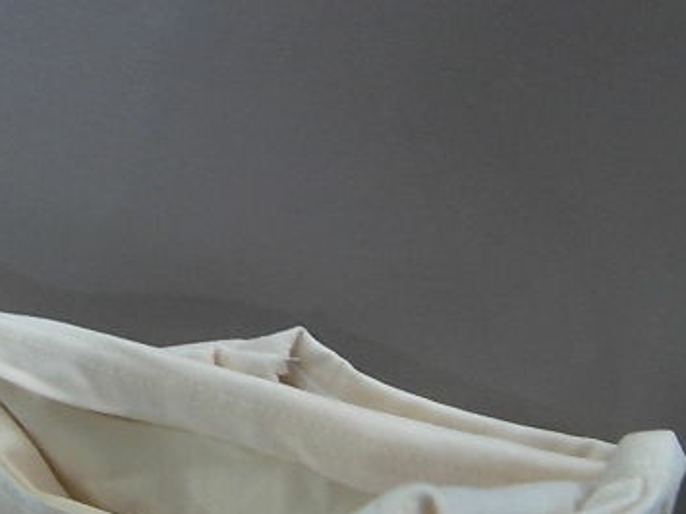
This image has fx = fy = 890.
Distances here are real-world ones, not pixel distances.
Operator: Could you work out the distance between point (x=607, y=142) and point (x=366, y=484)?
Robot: Approx. 12.9 centimetres.
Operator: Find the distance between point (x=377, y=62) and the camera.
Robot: Approx. 29.2 centimetres.
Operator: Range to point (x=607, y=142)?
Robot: Approx. 28.6 centimetres.
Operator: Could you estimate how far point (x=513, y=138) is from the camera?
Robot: Approx. 28.9 centimetres.
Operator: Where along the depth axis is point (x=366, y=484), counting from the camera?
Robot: Approx. 27.6 centimetres.
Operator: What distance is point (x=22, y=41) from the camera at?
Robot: Approx. 30.5 centimetres.
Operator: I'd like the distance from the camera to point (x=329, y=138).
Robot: Approx. 29.5 centimetres.
